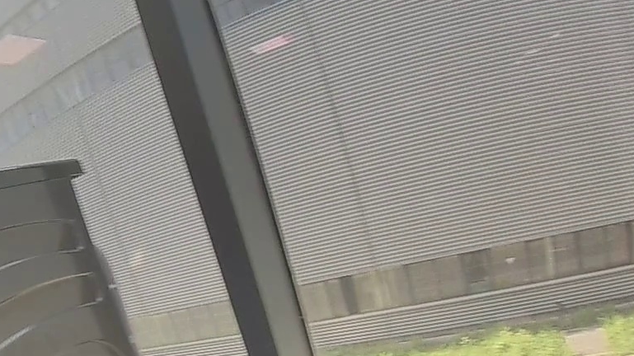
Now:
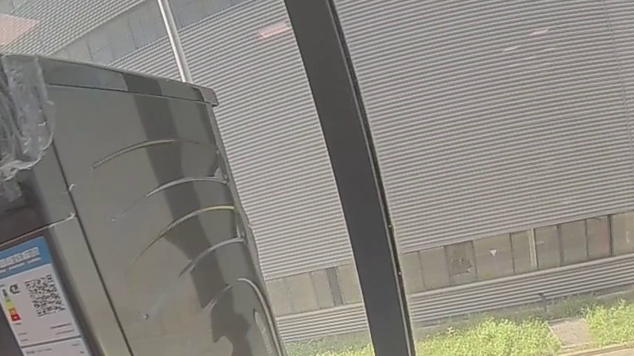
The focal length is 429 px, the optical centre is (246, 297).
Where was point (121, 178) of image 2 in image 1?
out of view
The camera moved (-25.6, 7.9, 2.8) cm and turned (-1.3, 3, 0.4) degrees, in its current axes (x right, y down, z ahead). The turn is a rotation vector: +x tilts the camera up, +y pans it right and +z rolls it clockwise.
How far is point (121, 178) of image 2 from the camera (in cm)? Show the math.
Match in image 1: out of view, so can't triangulate
Estimated depth ≈ 34.5 cm
